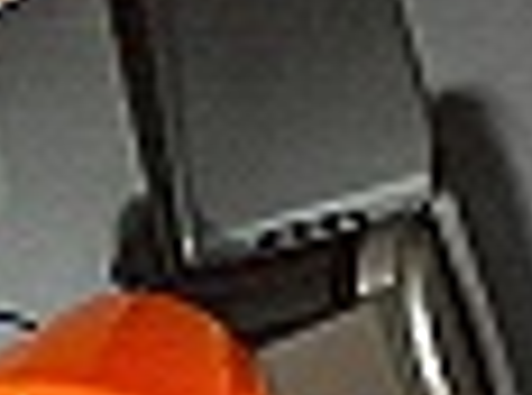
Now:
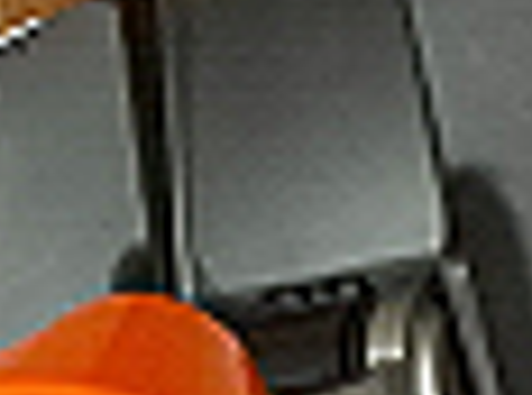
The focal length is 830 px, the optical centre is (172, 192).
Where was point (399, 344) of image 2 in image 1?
[389, 271]
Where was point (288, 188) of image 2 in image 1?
[286, 124]
